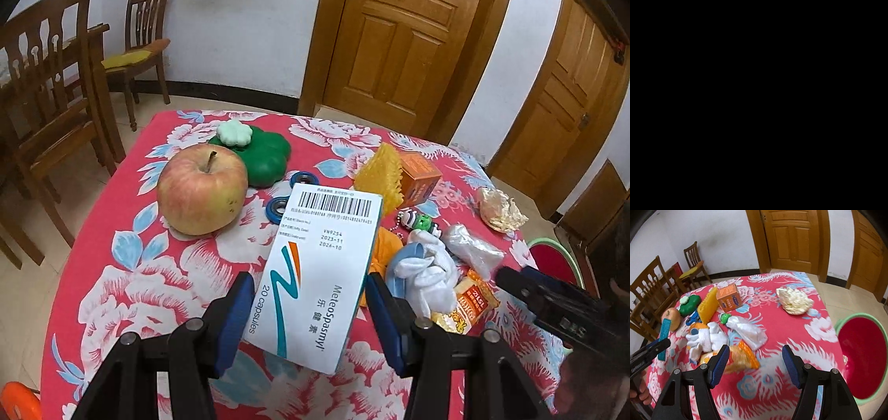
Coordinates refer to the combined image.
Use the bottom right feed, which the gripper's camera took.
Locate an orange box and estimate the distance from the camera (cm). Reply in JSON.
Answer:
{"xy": [729, 299], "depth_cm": 21.0}

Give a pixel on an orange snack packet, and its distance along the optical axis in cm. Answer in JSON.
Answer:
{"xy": [743, 355], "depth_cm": 14.3}

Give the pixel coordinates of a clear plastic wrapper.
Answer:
[749,329]

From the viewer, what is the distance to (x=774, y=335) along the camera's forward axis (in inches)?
6.69

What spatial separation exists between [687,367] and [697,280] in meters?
2.228

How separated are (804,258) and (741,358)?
1.582 m

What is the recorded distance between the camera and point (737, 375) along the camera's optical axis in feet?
0.452

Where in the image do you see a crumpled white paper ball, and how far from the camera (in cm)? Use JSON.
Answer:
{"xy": [794, 300], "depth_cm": 17.0}

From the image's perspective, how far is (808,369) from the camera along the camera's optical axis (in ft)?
0.223

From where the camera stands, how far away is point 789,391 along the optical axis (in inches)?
4.25

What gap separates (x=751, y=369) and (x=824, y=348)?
122 mm

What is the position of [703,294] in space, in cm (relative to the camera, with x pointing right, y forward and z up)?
(-20.3, 33.1, 9.8)

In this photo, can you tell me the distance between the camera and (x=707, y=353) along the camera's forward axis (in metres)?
0.151

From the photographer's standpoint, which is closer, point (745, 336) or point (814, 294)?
point (745, 336)

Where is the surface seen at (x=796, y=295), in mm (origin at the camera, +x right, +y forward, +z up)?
(72, 168, 46)

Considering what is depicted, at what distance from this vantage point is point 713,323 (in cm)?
17.8

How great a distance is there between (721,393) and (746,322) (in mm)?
128

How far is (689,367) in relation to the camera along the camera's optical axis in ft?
0.520

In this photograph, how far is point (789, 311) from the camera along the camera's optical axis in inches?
7.28

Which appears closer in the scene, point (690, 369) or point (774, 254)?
point (690, 369)

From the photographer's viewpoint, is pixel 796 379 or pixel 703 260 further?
pixel 703 260
